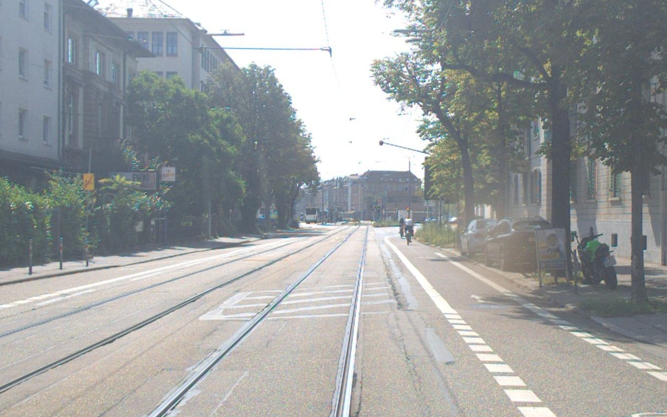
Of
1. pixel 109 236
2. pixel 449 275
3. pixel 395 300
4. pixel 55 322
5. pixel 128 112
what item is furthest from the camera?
pixel 128 112

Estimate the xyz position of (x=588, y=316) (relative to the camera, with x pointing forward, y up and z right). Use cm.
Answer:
(1441, -174, 433)

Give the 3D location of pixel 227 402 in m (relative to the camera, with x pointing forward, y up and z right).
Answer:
(7.43, -1.57, -0.90)

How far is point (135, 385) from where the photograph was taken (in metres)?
8.23

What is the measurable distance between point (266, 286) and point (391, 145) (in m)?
39.5

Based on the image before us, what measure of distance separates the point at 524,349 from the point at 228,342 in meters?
3.68

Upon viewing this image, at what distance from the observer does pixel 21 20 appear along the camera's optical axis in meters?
43.7

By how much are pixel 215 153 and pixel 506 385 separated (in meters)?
46.9

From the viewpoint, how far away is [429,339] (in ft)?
36.6

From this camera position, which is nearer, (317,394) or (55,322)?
(317,394)

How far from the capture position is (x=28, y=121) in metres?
44.6

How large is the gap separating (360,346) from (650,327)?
16.8 feet

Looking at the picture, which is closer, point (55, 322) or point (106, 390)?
point (106, 390)

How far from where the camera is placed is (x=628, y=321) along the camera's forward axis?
13527mm

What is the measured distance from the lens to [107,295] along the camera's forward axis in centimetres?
1752

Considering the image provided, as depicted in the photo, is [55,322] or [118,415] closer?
[118,415]

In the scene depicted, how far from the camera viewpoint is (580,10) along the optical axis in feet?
50.9

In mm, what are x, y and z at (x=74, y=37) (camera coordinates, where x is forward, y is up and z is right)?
(51994, 9536, -15115)

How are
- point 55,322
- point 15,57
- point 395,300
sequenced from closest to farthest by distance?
1. point 55,322
2. point 395,300
3. point 15,57

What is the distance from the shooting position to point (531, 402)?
23.9ft

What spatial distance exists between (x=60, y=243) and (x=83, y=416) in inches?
816

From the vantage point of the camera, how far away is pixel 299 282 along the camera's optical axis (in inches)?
824

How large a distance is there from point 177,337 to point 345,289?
7.93 meters
